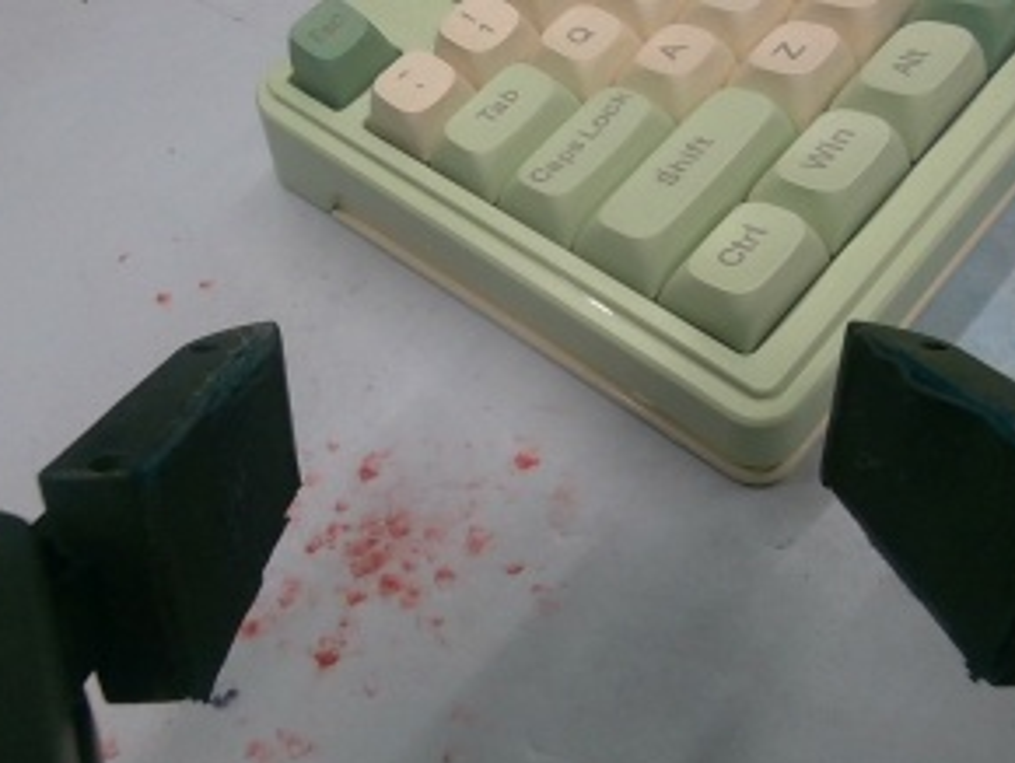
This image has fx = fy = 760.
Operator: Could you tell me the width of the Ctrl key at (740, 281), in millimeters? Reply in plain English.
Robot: The Ctrl key at (740, 281) is roughly 22 millimeters across.
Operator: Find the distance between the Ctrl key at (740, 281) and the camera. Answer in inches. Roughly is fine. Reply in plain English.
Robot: The Ctrl key at (740, 281) appears at a camera distance of 5 inches.
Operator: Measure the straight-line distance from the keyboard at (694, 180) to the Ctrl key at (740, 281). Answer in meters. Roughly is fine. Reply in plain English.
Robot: The real-world distance between the keyboard at (694, 180) and the Ctrl key at (740, 281) is approximately 0.02 meters.
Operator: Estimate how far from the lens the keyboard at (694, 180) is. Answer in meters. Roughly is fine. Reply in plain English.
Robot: The range from the camera to the keyboard at (694, 180) is 0.13 meters.
